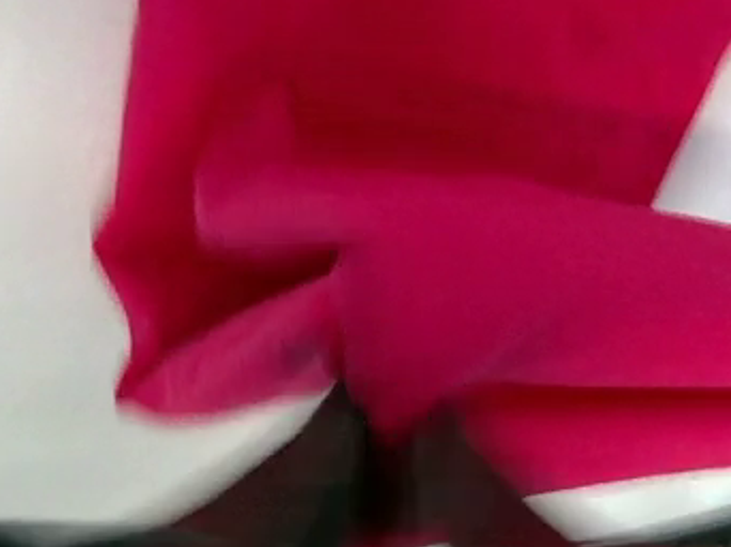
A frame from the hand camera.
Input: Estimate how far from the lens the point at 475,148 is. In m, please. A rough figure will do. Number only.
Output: 0.30
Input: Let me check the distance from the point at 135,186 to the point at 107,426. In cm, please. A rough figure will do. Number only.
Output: 11
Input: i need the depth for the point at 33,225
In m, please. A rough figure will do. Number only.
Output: 0.26
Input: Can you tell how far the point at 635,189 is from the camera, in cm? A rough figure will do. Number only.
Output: 35
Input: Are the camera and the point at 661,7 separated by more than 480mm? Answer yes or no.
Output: No
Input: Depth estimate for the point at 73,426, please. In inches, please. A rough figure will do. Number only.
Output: 12
